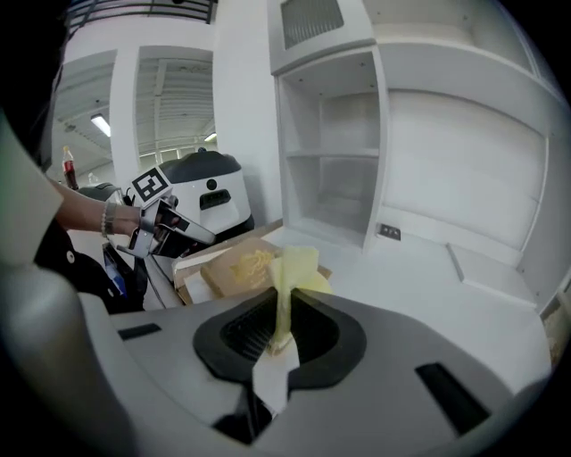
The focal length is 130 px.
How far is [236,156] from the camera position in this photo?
101.1cm

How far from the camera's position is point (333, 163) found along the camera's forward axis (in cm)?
52.8

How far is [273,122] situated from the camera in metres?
0.661

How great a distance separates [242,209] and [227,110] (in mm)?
907

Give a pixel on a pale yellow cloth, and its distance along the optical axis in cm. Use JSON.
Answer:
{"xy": [293, 268], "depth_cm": 10.6}

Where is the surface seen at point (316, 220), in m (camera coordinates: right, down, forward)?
(0.117, -0.011, 0.510)

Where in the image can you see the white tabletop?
[419,268]

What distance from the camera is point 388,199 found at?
43.5 cm

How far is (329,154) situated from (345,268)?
11.10 inches

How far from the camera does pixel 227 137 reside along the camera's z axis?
39.99 inches

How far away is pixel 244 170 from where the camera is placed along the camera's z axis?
3.287ft

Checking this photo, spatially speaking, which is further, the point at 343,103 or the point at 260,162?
the point at 260,162

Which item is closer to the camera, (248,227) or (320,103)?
(320,103)

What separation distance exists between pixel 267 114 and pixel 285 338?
94.5cm

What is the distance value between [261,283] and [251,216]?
68.6cm

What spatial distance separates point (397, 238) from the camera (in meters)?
0.373

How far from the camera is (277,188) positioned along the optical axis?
83.1cm

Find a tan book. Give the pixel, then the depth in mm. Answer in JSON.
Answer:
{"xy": [234, 268], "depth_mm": 248}

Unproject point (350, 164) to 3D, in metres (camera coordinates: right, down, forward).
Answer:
(0.260, -0.239, 0.488)

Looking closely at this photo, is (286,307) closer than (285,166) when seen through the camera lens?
Yes
